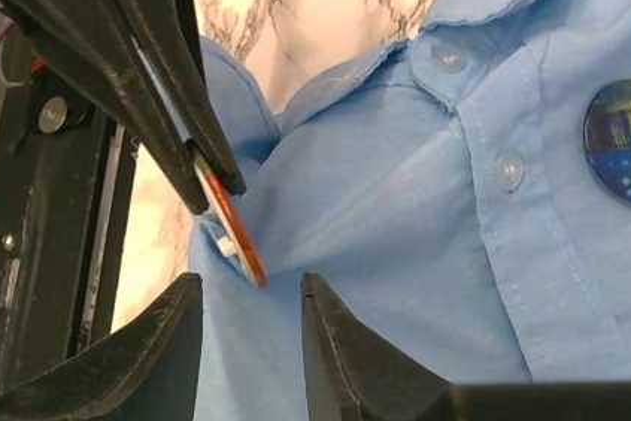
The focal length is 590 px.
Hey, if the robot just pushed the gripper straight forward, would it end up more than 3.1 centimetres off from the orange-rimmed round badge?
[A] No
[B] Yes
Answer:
A
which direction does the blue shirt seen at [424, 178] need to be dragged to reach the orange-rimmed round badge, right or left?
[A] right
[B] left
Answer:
B
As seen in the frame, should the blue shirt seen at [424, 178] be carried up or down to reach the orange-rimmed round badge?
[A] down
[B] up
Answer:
A
